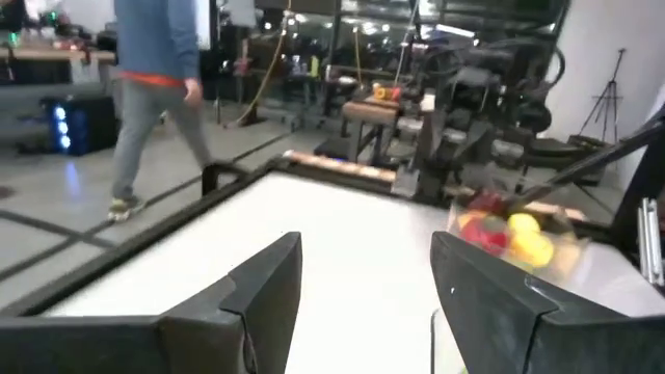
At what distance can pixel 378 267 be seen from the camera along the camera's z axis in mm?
476

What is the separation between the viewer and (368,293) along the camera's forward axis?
0.419m

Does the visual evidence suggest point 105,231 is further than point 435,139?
Yes

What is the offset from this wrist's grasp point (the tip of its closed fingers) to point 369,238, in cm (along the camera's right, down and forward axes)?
(4.5, 5.9, 44.1)

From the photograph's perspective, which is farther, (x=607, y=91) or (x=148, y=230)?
(x=607, y=91)

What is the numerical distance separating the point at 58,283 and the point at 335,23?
164.24 inches

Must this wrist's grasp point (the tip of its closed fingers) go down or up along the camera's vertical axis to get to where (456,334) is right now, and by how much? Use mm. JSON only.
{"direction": "down", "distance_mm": 19}

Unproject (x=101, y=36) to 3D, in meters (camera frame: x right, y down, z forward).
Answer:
(-2.145, -1.405, 3.045)

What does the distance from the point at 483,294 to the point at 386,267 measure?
1.361 ft

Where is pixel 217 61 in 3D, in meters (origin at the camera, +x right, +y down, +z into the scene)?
(-1.538, -1.675, 4.363)

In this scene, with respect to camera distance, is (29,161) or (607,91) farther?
(607,91)

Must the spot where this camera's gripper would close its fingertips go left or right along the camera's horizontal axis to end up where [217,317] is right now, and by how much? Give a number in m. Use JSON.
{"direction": "left", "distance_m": 0.030}

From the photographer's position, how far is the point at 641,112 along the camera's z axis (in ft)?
13.328

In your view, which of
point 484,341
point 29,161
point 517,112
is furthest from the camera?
point 29,161

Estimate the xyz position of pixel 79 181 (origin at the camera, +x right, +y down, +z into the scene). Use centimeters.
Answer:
(-183.7, -6.5, 238.7)

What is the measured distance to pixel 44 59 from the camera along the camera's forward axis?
2603 millimetres

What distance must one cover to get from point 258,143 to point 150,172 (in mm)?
1308

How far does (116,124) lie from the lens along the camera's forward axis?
305.7cm

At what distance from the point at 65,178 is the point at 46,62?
999mm

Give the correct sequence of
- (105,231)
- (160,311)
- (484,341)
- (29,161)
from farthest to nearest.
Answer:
(29,161) → (105,231) → (160,311) → (484,341)

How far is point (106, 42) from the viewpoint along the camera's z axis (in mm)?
3079

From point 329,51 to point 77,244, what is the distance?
3274 mm

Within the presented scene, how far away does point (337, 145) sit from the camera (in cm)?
232.0

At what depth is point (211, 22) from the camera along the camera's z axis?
418.0 cm

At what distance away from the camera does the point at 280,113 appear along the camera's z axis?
4.604 meters

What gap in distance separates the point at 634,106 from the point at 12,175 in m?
6.230

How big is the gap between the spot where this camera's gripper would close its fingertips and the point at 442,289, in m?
0.026
